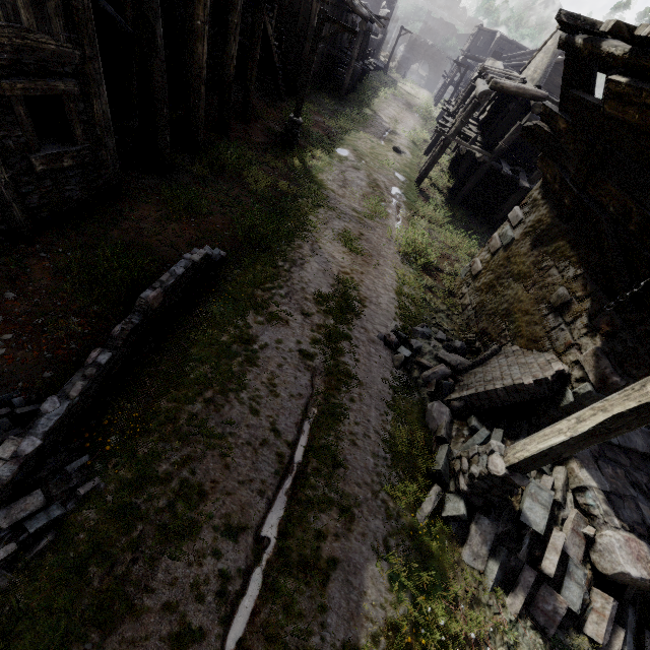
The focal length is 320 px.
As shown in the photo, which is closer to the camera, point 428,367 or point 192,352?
point 192,352

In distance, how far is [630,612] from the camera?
4.87 m

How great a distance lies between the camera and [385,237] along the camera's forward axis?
11.7 m

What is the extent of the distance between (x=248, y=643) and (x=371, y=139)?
901 inches

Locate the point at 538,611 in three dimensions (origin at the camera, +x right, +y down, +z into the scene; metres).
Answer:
(3.05, 4.09, 4.63)

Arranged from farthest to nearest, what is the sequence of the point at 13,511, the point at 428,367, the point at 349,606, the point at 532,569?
the point at 428,367, the point at 532,569, the point at 349,606, the point at 13,511

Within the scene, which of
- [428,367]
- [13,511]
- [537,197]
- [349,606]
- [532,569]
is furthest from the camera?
[537,197]

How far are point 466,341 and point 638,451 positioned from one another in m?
3.94

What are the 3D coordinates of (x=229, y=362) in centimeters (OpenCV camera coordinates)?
(-165, 64, 558)

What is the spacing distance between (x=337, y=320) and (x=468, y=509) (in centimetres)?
429

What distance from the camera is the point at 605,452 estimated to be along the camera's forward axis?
20.0 ft

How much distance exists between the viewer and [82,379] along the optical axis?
157 inches

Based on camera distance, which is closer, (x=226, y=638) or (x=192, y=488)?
(x=226, y=638)

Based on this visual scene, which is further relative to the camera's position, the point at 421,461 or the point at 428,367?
the point at 428,367

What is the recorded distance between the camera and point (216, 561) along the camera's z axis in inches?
144

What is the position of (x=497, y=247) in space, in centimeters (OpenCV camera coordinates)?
(499, -225, 941)

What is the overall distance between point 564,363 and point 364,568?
16.7 ft

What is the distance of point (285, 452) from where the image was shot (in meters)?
4.87

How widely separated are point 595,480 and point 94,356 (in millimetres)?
7976

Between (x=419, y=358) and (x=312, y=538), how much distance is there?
4.34m

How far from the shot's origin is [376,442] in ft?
18.1

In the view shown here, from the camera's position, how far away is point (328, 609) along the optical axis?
3725 millimetres

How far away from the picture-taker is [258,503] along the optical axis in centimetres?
425
